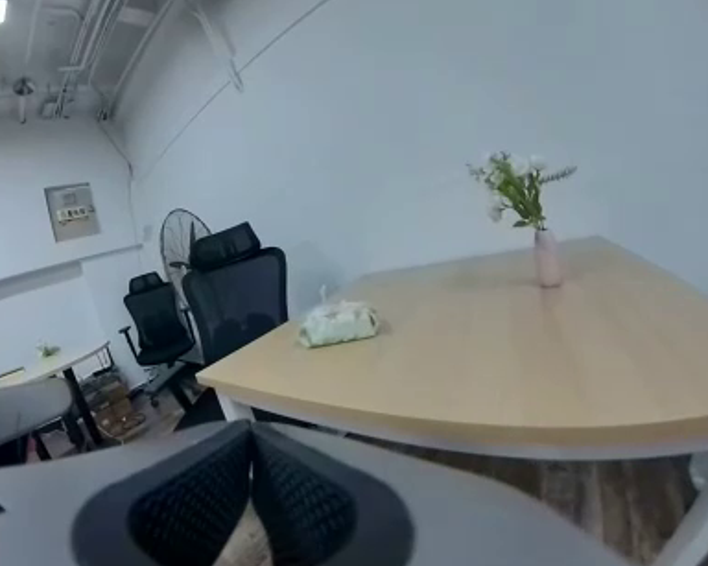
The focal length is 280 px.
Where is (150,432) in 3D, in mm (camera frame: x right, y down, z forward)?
(-1369, 1098, 1459)

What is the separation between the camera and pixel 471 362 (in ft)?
1.373

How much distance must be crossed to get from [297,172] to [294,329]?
97.5 cm

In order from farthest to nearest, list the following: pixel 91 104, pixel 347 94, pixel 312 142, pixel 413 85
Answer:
pixel 91 104
pixel 312 142
pixel 347 94
pixel 413 85

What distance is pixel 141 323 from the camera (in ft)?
6.592

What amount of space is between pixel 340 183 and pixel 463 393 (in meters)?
1.181

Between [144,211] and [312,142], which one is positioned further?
[144,211]

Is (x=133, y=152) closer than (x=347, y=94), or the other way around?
(x=347, y=94)

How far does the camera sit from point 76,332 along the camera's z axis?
1621 millimetres

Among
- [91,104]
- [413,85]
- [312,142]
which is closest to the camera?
[413,85]

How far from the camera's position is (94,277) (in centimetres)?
179.3

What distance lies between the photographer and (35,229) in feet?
4.313

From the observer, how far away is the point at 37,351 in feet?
3.445

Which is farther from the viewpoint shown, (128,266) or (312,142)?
(128,266)

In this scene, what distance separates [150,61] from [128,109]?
2.072 feet

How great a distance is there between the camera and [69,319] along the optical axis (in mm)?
1575

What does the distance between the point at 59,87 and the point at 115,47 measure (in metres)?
0.626

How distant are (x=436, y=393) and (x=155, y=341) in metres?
2.569

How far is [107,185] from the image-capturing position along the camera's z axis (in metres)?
1.910

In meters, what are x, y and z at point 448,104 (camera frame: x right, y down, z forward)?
(0.415, -0.698, 1.046)

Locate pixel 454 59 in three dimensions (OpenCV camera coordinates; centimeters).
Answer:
(45.6, -86.5, 97.8)

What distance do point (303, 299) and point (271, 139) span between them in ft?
3.091

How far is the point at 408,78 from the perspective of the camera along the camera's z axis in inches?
42.09
